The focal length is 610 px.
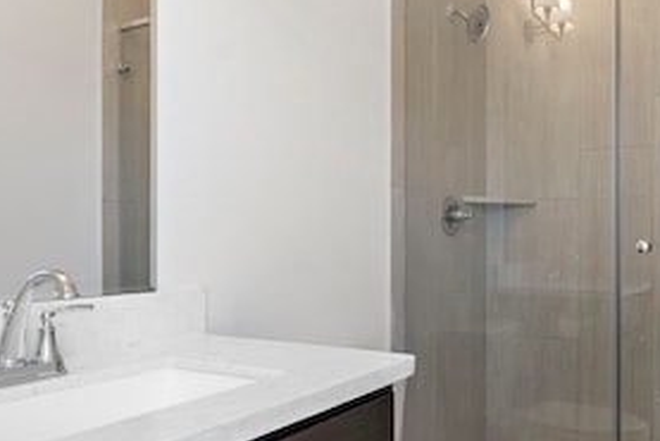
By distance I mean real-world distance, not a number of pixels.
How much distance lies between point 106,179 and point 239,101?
1.13 ft

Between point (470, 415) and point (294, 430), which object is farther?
point (470, 415)

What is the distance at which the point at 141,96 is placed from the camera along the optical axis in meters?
1.29

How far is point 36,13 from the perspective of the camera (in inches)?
47.1

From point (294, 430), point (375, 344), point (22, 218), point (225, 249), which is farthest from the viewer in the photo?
point (375, 344)

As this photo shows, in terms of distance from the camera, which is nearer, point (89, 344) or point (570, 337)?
point (89, 344)

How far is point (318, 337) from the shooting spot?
1.65 metres

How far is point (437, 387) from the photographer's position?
2.06 metres

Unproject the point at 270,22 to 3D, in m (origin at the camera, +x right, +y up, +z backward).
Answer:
(-0.12, 0.47, -1.53)

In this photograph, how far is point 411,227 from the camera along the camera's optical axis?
6.63 feet

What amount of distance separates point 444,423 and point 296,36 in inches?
52.6

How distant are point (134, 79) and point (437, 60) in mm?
1103

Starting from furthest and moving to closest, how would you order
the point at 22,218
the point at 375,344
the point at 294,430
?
the point at 375,344 > the point at 22,218 > the point at 294,430

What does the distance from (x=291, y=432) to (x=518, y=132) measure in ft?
5.37

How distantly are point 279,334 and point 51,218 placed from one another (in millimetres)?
560

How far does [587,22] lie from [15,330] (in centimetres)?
180

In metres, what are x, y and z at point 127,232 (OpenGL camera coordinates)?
(-0.35, -0.02, -1.28)

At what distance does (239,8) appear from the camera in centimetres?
146

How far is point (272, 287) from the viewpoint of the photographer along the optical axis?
4.98 feet

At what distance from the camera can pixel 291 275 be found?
62.2 inches

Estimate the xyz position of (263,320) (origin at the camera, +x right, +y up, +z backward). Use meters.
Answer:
(-0.13, -0.23, -1.49)

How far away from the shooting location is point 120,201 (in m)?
1.27
